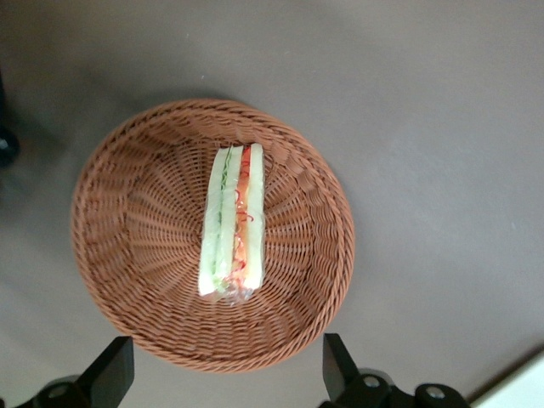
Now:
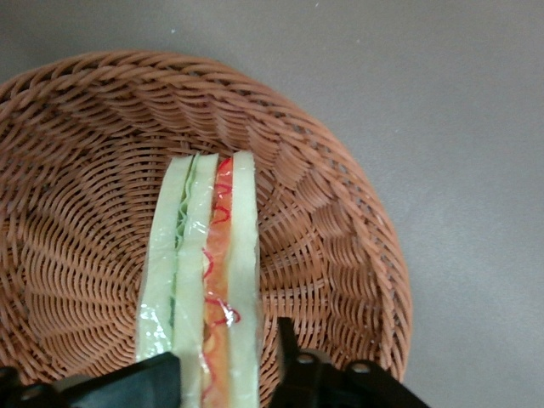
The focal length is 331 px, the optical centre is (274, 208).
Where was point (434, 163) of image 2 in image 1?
[368, 140]
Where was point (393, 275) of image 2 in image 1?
[341, 206]
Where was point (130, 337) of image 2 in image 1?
[196, 264]
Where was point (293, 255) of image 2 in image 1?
[288, 204]
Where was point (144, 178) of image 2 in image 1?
[196, 167]
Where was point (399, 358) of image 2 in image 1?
[349, 253]
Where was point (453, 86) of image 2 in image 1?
[374, 92]
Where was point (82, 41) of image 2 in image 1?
[148, 88]
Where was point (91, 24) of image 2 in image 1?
[152, 78]
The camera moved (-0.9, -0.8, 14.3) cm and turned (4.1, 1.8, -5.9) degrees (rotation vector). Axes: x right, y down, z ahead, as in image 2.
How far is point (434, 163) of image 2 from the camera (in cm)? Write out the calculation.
Match in image 1: (368, 140)
Lens distortion: small
With the camera's turn undone = (368, 140) rotated by (-4.1, -1.8, 5.9) degrees = (361, 174)
Parallax in x = 361 − 434 = -73 px
Pixels from centre = 361 − 274 = 87 px
Depth = (focal length × move right − pixels from centre × move ahead) / parallax = (331 × (-0.9) − 87 × 14.3) / (-73) = (-297.9 − 1244.1) / (-73) = -1542 / (-73) = 21.1 cm
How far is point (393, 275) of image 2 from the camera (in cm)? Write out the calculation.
Match in image 1: (341, 206)
Lens distortion: small
With the camera's turn undone = (341, 206) rotated by (-4.1, -1.8, 5.9) degrees = (329, 236)
Parallax in x = 329 − 393 = -64 px
Pixels from centre = 329 − 274 = 55 px
Depth = (focal length × move right − pixels from centre × move ahead) / parallax = (331 × (-0.9) − 55 × 14.3) / (-64) = (-297.9 − 786.5) / (-64) = -1084.4 / (-64) = 16.9 cm
